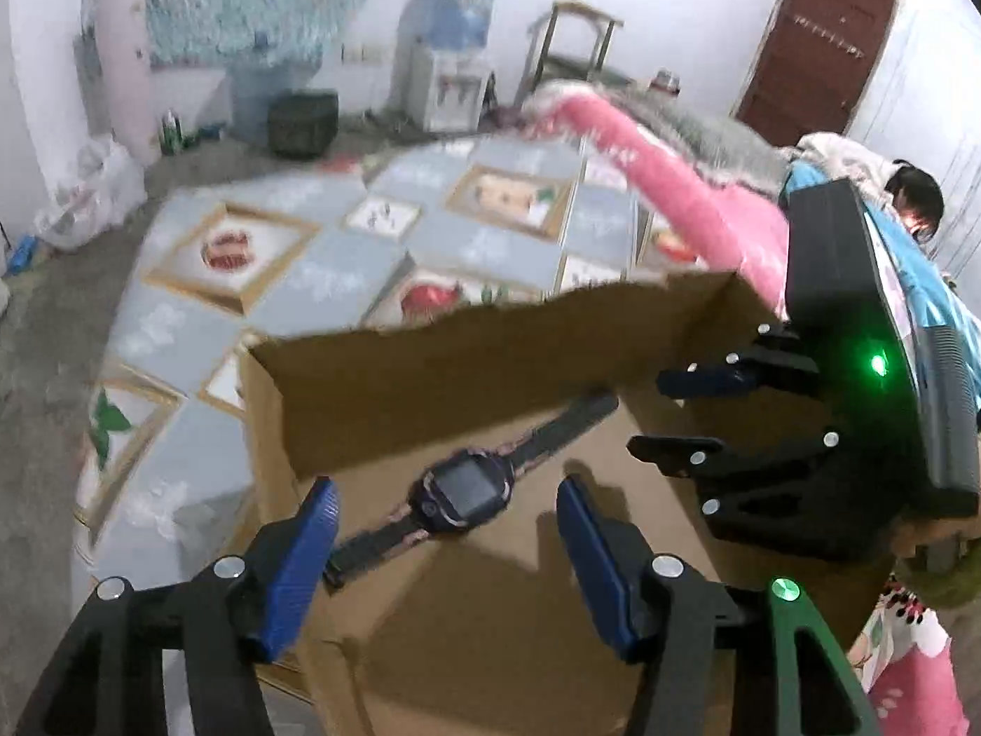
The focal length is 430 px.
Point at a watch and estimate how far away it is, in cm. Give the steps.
Pixel: (464, 489)
Edge pixels: (451, 455), (488, 521)
Apparent size = sqrt((488 - 451)^2 + (521 - 455)^2) = 76 px
Actual size: about 4.3 cm
Distance from the camera = focal length * actual size / apparent size = 430 * 4.3 / 76 = 24.3 cm
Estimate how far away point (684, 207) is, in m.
0.474
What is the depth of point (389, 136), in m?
1.572
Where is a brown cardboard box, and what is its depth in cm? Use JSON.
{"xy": [471, 698], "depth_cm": 17.6}
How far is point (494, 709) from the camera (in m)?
0.174
